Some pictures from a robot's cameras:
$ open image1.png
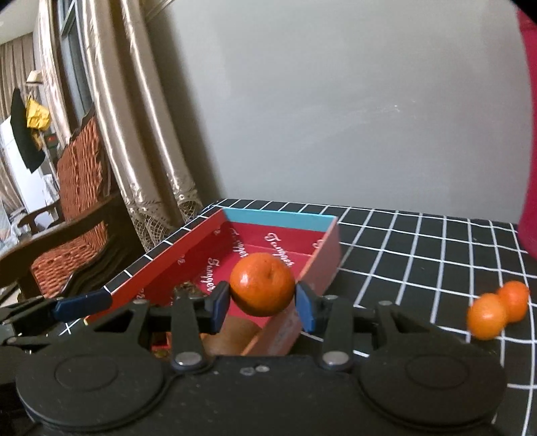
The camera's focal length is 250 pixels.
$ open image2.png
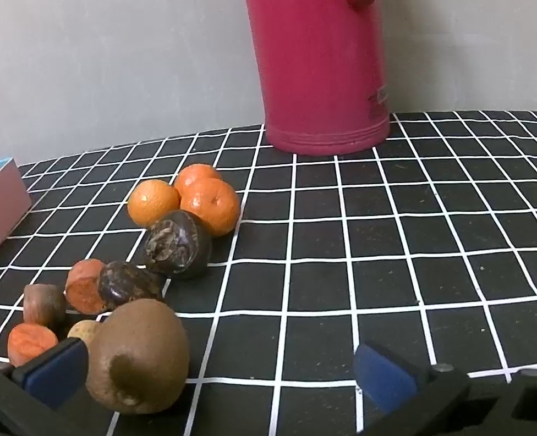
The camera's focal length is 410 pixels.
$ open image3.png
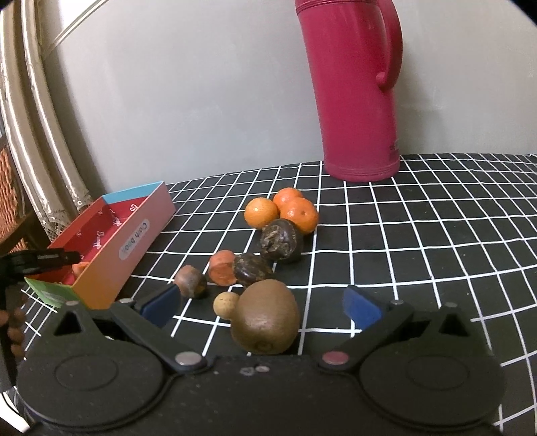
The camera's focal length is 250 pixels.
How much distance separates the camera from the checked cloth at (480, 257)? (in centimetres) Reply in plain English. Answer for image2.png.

Looking through the camera, the checked cloth at (480, 257) is about 23.9 centimetres away.

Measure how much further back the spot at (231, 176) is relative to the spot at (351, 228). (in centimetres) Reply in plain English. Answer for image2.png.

Along the optical axis, the spot at (231, 176) is offset behind the spot at (351, 228) by 9.1 centimetres.

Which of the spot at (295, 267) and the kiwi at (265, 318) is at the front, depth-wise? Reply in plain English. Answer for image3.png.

When the spot at (295, 267) and the kiwi at (265, 318) are compared by distance to the camera, the closer is the kiwi at (265, 318).

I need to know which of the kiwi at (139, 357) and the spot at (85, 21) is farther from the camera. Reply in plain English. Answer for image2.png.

From the camera's viewpoint, the farther of the kiwi at (139, 357) and the spot at (85, 21) is the spot at (85, 21).

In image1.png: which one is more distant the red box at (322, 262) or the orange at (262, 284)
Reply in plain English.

Between the orange at (262, 284) and the red box at (322, 262), the one that lies farther from the camera is the red box.

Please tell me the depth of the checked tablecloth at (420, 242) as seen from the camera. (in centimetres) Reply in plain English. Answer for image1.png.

As far as I can tell, the checked tablecloth at (420, 242) is 26.8 centimetres from the camera.

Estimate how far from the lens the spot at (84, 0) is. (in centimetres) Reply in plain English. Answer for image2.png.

The distance between the lens and the spot at (84, 0) is 43.0 centimetres.

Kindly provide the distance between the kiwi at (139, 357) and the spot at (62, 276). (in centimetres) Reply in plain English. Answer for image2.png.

The distance of the kiwi at (139, 357) from the spot at (62, 276) is about 15.9 centimetres.

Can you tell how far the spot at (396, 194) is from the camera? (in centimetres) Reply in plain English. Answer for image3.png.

The distance from the camera to the spot at (396, 194) is 30.5 centimetres.

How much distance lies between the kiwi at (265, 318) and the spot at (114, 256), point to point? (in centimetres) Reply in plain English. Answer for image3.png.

A string stretched from the kiwi at (265, 318) to the spot at (114, 256) would measure 21.3 centimetres.

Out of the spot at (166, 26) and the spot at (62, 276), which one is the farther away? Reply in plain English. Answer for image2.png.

Between the spot at (166, 26) and the spot at (62, 276), the one lying at greater depth is the spot at (166, 26).

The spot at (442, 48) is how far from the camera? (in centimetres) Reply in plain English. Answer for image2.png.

Along the camera's viewing axis, the spot at (442, 48) is 43.3 centimetres out.

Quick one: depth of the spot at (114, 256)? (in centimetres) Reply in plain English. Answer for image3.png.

The distance from the camera to the spot at (114, 256) is 26.4 centimetres.

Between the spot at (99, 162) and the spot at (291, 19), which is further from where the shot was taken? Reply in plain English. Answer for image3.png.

Of the spot at (291, 19) and the spot at (99, 162), the more remote from the camera is the spot at (99, 162).

